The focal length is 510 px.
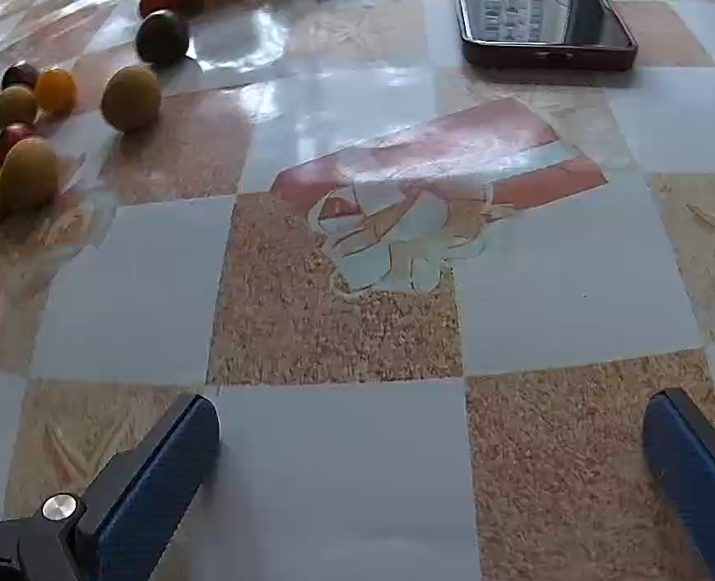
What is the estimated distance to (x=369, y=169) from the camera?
0.523ft

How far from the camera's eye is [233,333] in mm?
135

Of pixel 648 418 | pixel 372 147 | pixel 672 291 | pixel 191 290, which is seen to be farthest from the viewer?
pixel 372 147

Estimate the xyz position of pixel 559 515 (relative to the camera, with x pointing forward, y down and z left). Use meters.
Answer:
(0.099, 0.051, -0.043)

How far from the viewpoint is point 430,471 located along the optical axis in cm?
10.9

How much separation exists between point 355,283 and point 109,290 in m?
0.08

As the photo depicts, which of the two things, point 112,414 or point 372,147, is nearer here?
point 112,414

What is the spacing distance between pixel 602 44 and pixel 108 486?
0.22 metres

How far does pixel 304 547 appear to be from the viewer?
0.10 m

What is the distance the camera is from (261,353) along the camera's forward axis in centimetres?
13.1

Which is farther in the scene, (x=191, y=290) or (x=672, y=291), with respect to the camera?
(x=191, y=290)

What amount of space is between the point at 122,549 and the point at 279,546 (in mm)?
42

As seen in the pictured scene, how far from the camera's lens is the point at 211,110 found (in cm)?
18.9

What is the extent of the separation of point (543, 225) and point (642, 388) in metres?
0.06

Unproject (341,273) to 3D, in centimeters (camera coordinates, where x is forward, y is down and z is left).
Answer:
(14.0, -0.5, 0.5)

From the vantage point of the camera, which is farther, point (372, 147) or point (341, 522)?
point (372, 147)

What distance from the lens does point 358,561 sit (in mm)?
101

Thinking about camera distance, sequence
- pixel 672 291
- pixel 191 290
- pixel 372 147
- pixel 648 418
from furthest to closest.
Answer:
pixel 372 147
pixel 191 290
pixel 672 291
pixel 648 418

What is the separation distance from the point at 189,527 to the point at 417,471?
0.06m

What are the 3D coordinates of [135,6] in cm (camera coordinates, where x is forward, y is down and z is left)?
(26.5, -17.5, 14.9)

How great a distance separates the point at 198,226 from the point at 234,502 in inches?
3.38

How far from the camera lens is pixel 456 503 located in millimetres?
105

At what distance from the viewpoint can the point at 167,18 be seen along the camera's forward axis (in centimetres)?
19.9
